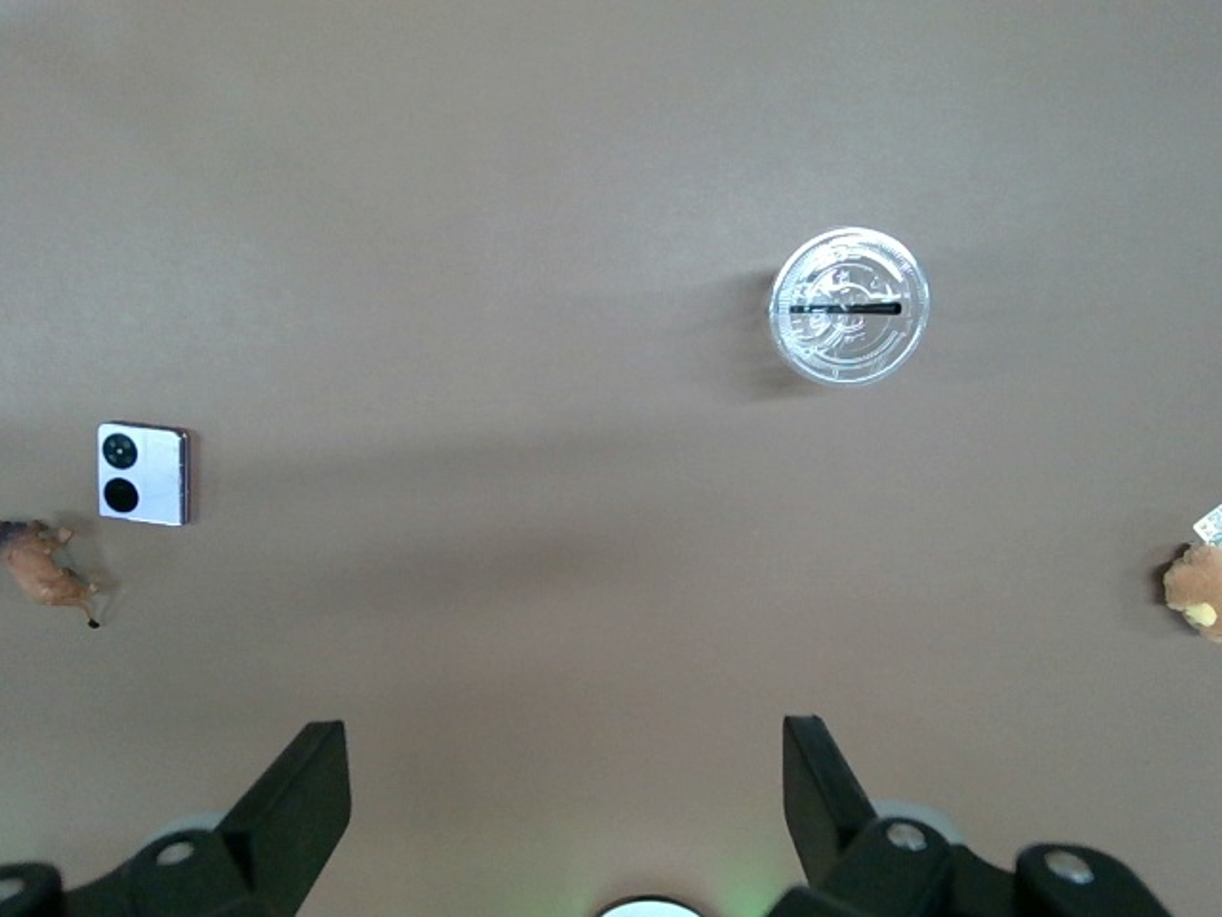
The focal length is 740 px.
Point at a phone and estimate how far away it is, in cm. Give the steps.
Position in the image: (142, 457)
Endpoints: (144, 425), (144, 522)
Apparent size = 522 - 425 = 97 px
True size ≈ 8.7 cm
Depth = focal length * true size / apparent size = 740 * 8.7 / 97 = 66.4 cm
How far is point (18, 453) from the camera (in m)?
0.656
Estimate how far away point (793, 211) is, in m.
0.573
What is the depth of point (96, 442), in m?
0.649
